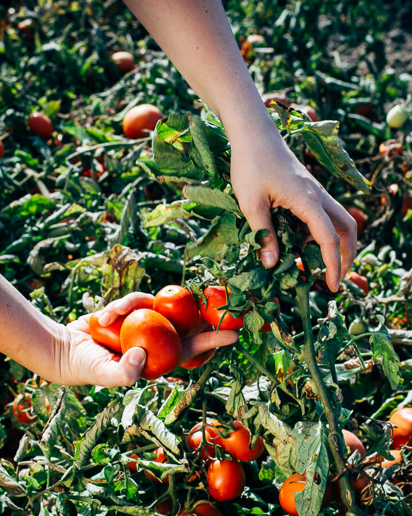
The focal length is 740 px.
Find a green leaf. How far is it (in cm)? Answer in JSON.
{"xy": [333, 153], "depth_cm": 70.0}
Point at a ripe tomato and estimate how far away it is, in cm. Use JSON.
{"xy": [152, 341], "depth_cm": 67.6}
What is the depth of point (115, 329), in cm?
72.6
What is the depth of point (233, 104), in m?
0.677
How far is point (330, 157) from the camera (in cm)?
70.9
